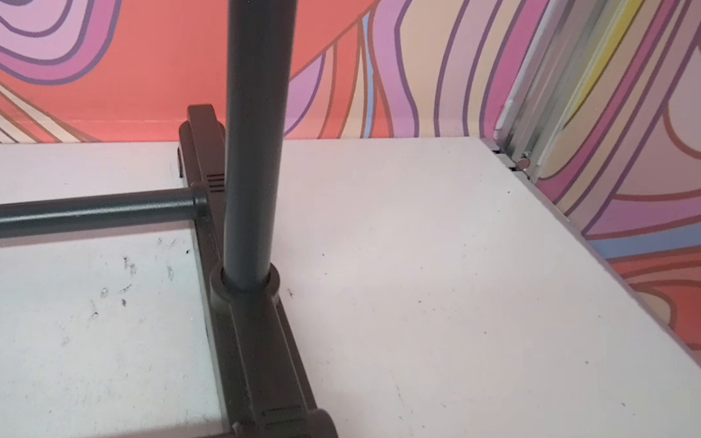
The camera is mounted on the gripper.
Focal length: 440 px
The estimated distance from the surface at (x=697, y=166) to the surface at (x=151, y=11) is 40.8 centimetres.
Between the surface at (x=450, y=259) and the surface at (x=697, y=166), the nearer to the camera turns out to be the surface at (x=450, y=259).
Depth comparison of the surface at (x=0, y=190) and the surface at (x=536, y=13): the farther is the surface at (x=536, y=13).
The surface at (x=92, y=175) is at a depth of 31.7 centimetres.
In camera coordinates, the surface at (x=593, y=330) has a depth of 28.4 centimetres.
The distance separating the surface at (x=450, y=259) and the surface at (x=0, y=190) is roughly 32.9 centimetres.
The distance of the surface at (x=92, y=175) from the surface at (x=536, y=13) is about 39.6 centimetres.
